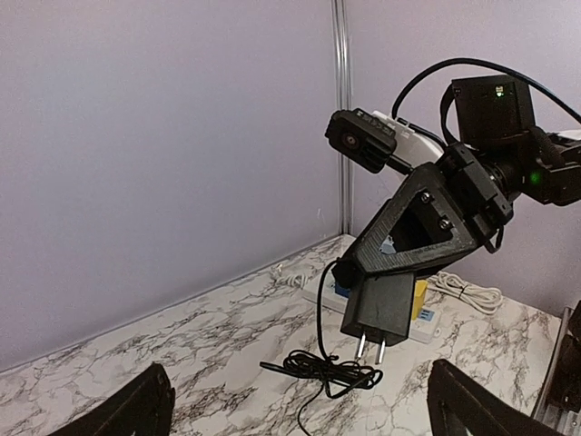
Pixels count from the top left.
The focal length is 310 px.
Q: Left/right offset of the black plug adapter @ x=379, y=304 with respect to the end effector? Use cm. Just the number. Positive means right.
A: 4.6
Q: Give the along-axis distance from the fingertip plane to the black plug adapter @ x=379, y=304. Use cm. Just the number.
A: 6.8
